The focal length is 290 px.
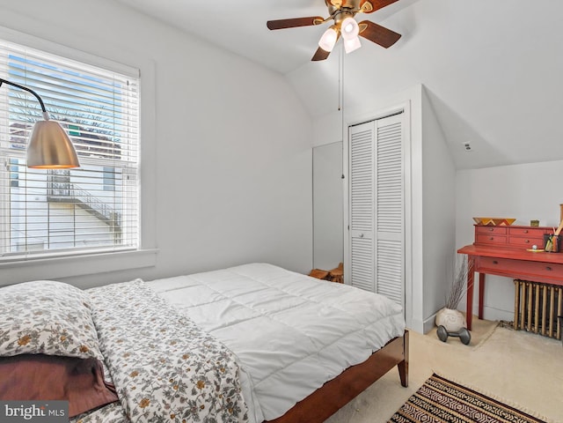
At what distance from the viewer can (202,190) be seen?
8.82 ft

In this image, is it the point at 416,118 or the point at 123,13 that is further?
the point at 416,118

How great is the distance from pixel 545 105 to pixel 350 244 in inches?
80.7

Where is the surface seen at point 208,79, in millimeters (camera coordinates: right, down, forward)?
(-683, -1238, 2727)

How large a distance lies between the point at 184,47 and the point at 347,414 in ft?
9.92

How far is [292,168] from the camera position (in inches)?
137

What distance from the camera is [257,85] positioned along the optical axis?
312 centimetres

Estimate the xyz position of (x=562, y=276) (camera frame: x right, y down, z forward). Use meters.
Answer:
(2.16, 0.50, 2.23)

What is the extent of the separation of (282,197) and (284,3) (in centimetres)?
184

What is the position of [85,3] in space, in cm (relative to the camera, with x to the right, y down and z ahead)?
(-140, -149, 207)

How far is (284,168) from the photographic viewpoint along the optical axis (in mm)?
3395

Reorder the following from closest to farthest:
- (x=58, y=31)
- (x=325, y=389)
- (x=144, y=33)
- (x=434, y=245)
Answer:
(x=325, y=389)
(x=58, y=31)
(x=144, y=33)
(x=434, y=245)

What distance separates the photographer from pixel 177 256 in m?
2.52

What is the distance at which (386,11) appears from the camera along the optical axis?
89.7 inches

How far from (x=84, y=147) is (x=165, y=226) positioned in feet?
2.68

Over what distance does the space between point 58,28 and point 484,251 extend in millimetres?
3737

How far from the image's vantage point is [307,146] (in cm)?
366

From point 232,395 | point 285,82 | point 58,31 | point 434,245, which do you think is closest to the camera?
point 232,395

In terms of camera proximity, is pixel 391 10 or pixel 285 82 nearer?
pixel 391 10

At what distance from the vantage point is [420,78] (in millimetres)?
2625

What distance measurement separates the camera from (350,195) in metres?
3.28

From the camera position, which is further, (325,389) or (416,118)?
(416,118)

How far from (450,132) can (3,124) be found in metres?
3.60
